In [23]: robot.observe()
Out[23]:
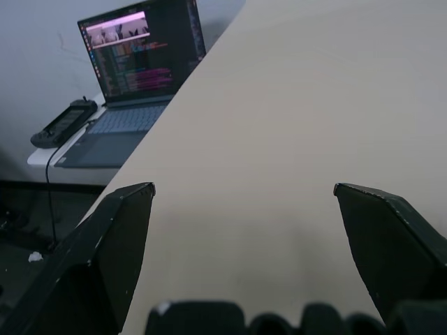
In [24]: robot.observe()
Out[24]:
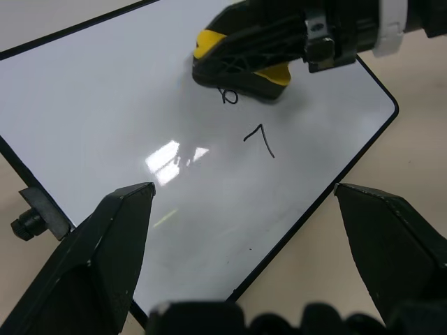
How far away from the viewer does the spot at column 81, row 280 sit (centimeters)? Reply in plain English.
It's 5.9 cm away.

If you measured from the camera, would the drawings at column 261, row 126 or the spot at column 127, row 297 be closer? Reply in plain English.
Pretty sure it's the spot at column 127, row 297.

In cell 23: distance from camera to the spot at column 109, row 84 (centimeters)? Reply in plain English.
That's 84.4 cm.

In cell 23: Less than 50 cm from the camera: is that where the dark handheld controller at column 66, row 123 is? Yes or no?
No

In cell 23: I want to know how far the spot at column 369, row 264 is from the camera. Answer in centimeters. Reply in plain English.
The camera is 8.3 cm from the spot at column 369, row 264.

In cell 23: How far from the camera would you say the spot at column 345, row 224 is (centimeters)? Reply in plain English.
About 9.9 cm from the camera.

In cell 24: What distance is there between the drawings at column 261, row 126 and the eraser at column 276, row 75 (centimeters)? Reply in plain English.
Roughly 3.9 cm.

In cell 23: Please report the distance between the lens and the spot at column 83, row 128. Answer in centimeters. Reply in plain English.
The spot at column 83, row 128 sits about 82.3 cm away.

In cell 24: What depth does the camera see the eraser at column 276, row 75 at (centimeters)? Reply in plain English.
Close to 18.8 cm.

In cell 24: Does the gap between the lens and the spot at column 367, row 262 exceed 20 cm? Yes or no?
No

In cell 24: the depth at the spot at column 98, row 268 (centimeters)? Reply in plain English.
The depth is 6.0 cm.

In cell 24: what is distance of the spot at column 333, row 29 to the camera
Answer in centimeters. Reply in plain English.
Close to 14.0 cm.

